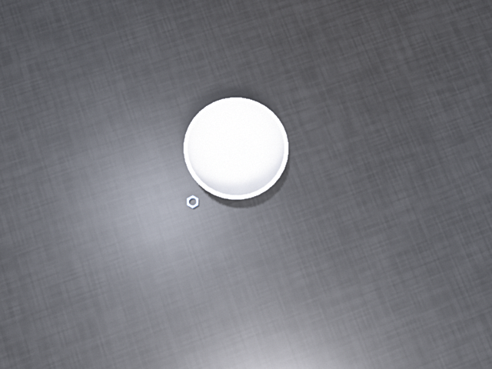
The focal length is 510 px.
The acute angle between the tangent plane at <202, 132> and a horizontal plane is 55 deg.
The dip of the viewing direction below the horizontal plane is 80 deg.
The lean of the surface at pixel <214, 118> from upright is 32 deg.
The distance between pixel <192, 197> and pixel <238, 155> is 6 centimeters.
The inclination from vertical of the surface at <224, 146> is 90 deg.
